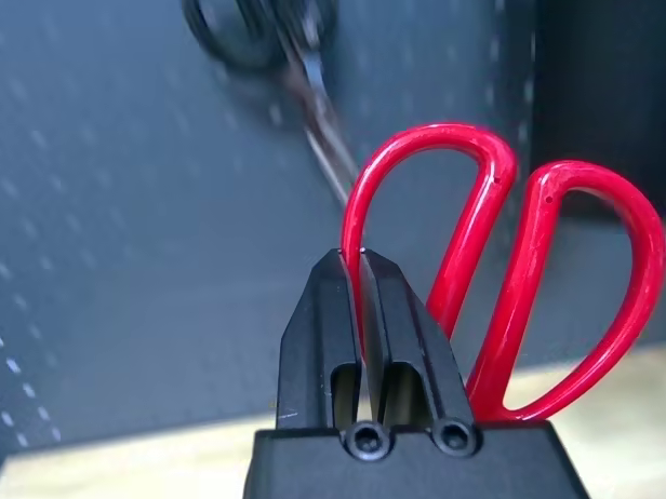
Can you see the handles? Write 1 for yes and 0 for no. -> 1
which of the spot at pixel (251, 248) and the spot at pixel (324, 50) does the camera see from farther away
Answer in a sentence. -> It's the spot at pixel (251, 248).
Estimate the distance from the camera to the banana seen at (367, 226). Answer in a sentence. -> I'd need a view that shows the banana, and this one doesn't.
